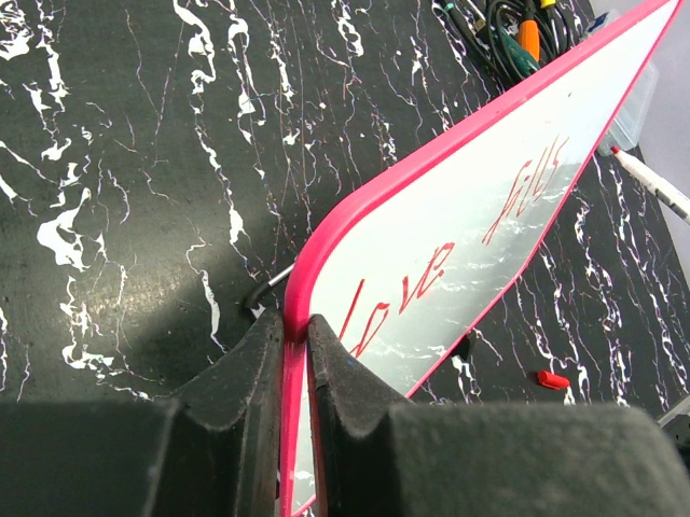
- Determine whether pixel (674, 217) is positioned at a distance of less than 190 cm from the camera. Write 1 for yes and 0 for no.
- 1
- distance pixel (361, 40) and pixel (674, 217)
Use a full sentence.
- Pixel (361, 40) and pixel (674, 217) are 60.7 cm apart.
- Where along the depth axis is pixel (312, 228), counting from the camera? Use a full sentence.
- From where the picture was taken, pixel (312, 228) is about 40.4 cm away.
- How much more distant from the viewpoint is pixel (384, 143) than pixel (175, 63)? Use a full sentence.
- Pixel (384, 143) sits deeper in the scene than pixel (175, 63), by 11.0 cm.
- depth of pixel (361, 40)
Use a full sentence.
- The distance between the lens and pixel (361, 40) is 48.9 cm.
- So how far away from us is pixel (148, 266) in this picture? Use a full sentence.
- From where the picture was taken, pixel (148, 266) is about 31.9 cm away.
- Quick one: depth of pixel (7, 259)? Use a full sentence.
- The camera is separated from pixel (7, 259) by 27.1 cm.
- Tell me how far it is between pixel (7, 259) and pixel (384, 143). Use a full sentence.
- The real-world distance between pixel (7, 259) and pixel (384, 143) is approximately 34.2 cm.
